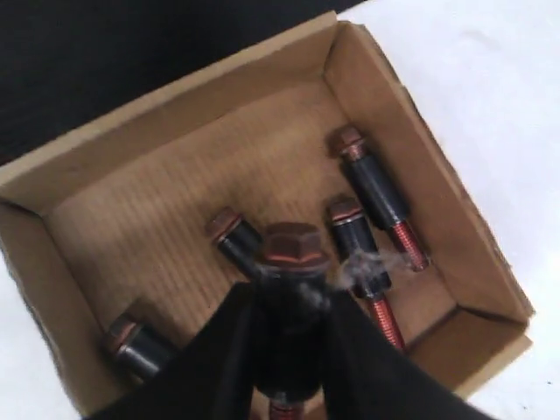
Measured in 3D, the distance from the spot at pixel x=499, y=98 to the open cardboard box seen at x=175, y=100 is 175 mm.
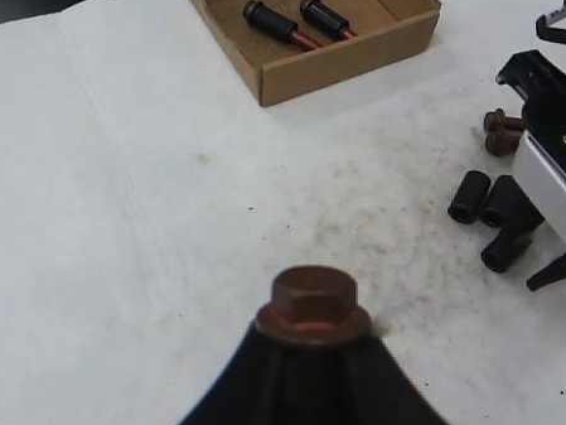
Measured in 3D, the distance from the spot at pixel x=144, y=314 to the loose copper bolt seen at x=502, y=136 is 269 mm.
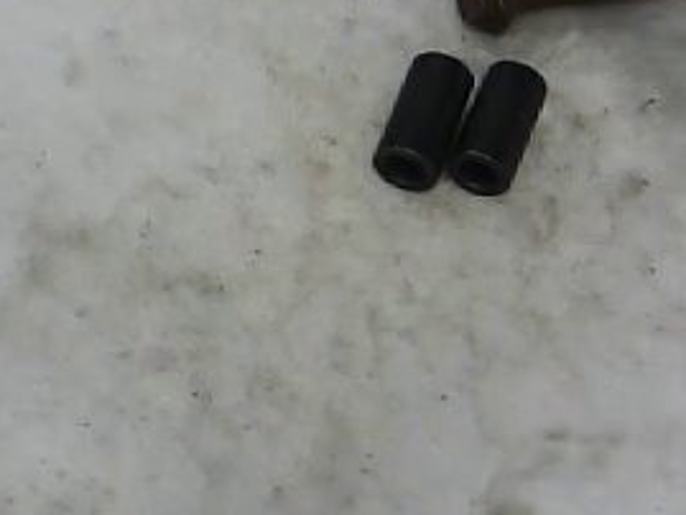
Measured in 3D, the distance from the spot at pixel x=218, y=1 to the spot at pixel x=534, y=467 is 148 mm.
